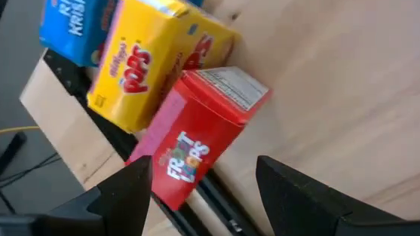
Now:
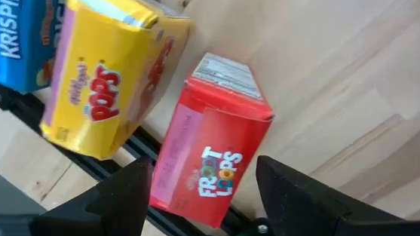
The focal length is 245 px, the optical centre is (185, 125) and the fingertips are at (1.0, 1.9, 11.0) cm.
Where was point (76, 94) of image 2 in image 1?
[115, 68]
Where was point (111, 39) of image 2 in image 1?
[147, 23]
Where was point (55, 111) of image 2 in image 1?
[97, 81]
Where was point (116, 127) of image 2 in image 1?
[143, 102]
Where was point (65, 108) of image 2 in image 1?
[106, 79]
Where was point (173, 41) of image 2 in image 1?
[210, 42]
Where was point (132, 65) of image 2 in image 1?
[160, 48]
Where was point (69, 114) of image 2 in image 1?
[108, 85]
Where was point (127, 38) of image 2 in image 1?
[160, 23]
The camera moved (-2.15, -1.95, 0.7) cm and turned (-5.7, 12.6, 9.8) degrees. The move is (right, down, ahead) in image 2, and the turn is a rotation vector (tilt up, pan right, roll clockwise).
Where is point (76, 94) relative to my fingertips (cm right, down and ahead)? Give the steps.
Match in image 1: (115, 68)
Lens distortion: small
Without the rotation = (115, 68) rotated by (5.7, -12.6, -9.8) degrees = (36, 54)
Disparity in x = 36 - 76 = -40 px
Pixels from centre = 36 - 185 = -149 px
Depth = (focal length * move right - pixels from centre * move ahead) / disparity = (245 * (-2.15) - (-149) * 0.7) / (-40) = (-526.75 - (-104.3)) / (-40) = -422.45 / (-40) = 10.6 cm
Right of the camera = (x - centre x) * depth / focal length = (76 - 185) * 10.6 / 245 = -4.7 cm
Down from the camera = (y - centre y) * depth / focal length = (94 - 125) * 10.6 / 245 = -1.3 cm
Offset = (right, down, depth) - fingertips = (-4.7, -1.3, 10.6) - (1.0, 1.9, 11.0) = (-5.7, -3.2, -0.4) cm
Would the fingertips close on that exact spot? no
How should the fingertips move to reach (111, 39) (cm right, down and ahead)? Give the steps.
Match in image 1: (147, 23)
Lens distortion: small
Without the rotation = (147, 23) rotated by (5.7, -12.6, -9.8) degrees = (64, -2)
Disparity in x = 64 - 111 = -47 px
Pixels from centre = 64 - 185 = -121 px
Depth = (focal length * move right - pixels from centre * move ahead) / disparity = (245 * (-2.15) - (-121) * 0.7) / (-47) = (-526.75 - (-84.7)) / (-47) = -442.05 / (-47) = 9.4 cm
Right of the camera = (x - centre x) * depth / focal length = (111 - 185) * 9.4 / 245 = -2.8 cm
Down from the camera = (y - centre y) * depth / focal length = (39 - 125) * 9.4 / 245 = -3.3 cm
Offset = (right, down, depth) - fingertips = (-2.8, -3.3, 9.4) - (1.0, 1.9, 11.0) = (-3.8, -5.2, -1.6) cm
Would the fingertips close on that exact spot? no
